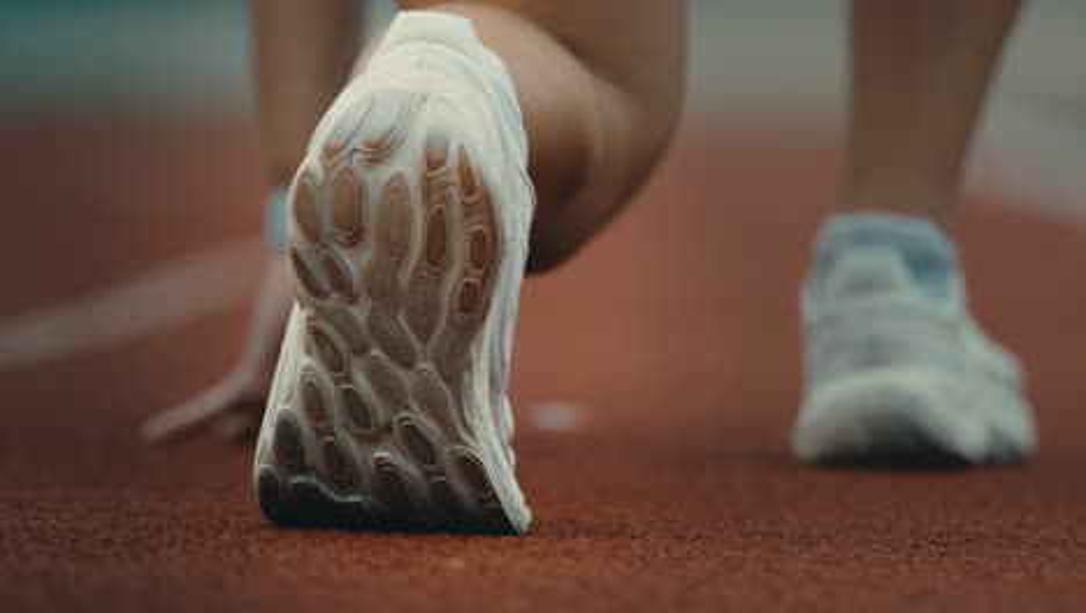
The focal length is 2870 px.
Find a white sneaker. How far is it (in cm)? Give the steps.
Location: (402, 296)
Edge pixels: (379, 523), (439, 17)
Size in pixels = √((439 - 379)² + (523 - 17)²) = 510 px
True size ≈ 22.0 cm
Distance from the camera = focal length × true size / size in pixels = 2870 × 22.0 / 510 = 123.8 cm
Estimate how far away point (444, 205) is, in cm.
121.6
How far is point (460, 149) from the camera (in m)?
1.218
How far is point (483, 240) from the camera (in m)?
1.220
